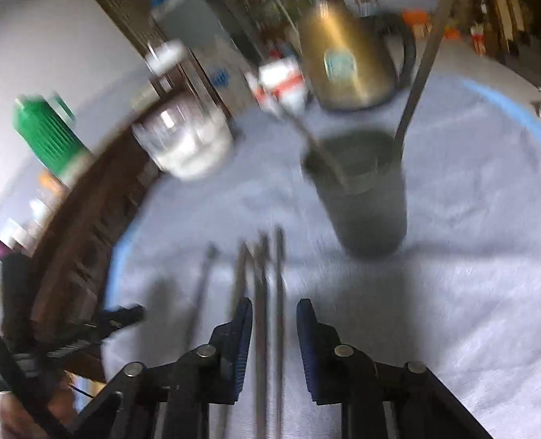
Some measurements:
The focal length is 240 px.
Can you see the holder cup?

yes

